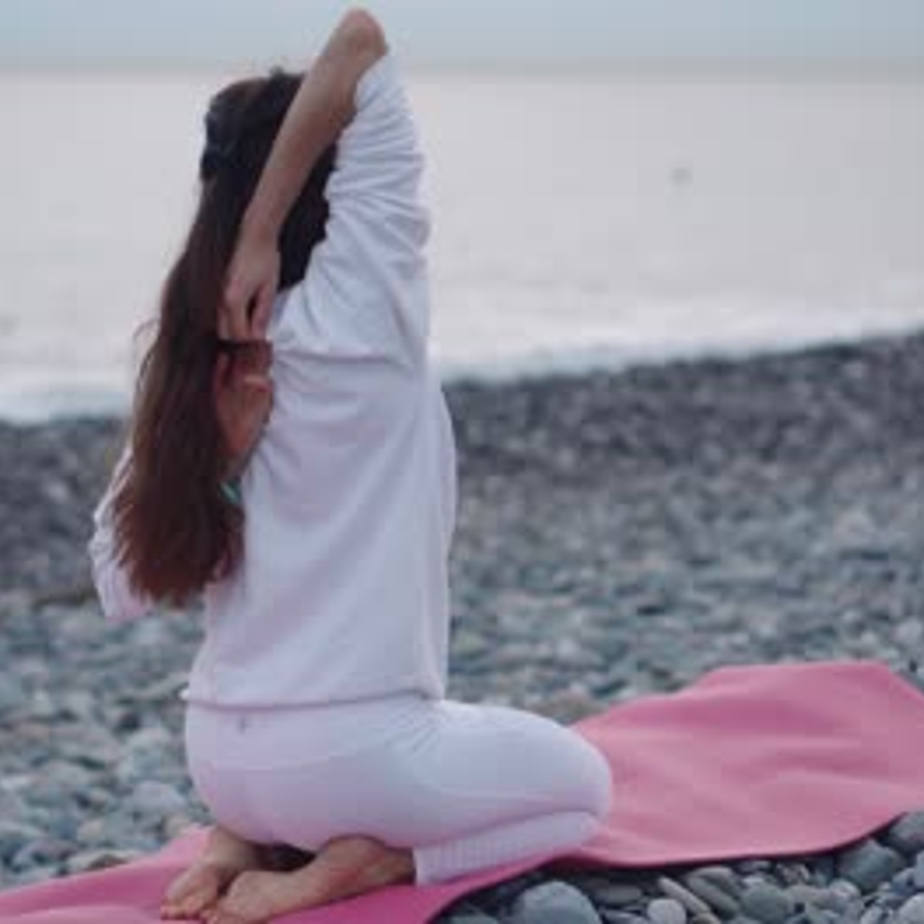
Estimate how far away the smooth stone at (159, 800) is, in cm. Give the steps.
Edges: (130, 795), (187, 800)
Real span ~ 17.9 cm
Span in the image = sqrt((187 - 130)**2 + (800 - 795)**2) = 57 px
Focal length ~ 2040 px
Distance = focal length * real span / span in the image = 2040 * 17.9 / 57 = 640.6 cm
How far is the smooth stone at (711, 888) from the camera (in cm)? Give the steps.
Edges: (690, 870), (739, 912)
Real span ~ 13.1 cm
Span in the image = sqrt((739 - 690)**2 + (912 - 870)**2) = 65 px
Distance = focal length * real span / span in the image = 2040 * 13.1 / 65 = 411.1 cm
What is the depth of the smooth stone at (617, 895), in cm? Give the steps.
Edges: (591, 896), (644, 895)
Real span ~ 10.5 cm
Span in the image = sqrt((644 - 591)**2 + (896 - 895)**2) = 53 px
Distance = focal length * real span / span in the image = 2040 * 10.5 / 53 = 404.2 cm
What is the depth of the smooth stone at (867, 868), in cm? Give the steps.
Edges: (844, 879), (892, 849)
Real span ~ 11.8 cm
Span in the image = sqrt((892 - 844)**2 + (879 - 849)**2) = 57 px
Distance = focal length * real span / span in the image = 2040 * 11.8 / 57 = 422.3 cm
